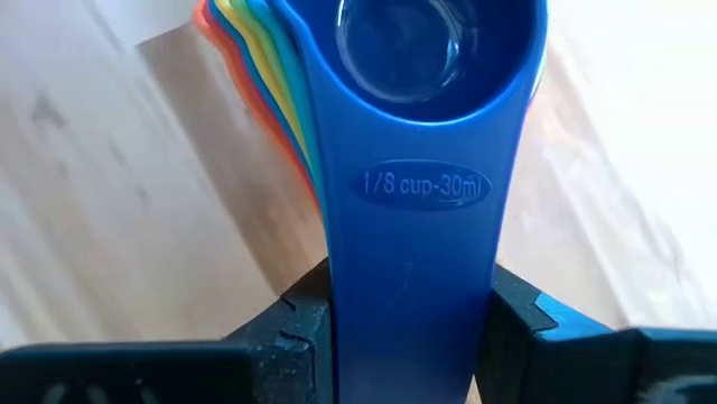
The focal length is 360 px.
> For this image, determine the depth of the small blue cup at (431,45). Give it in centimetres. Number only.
7.2
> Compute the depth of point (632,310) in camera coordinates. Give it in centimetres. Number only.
16.8
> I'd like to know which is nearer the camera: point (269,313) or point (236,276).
point (269,313)
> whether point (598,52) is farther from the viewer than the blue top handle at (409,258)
Yes
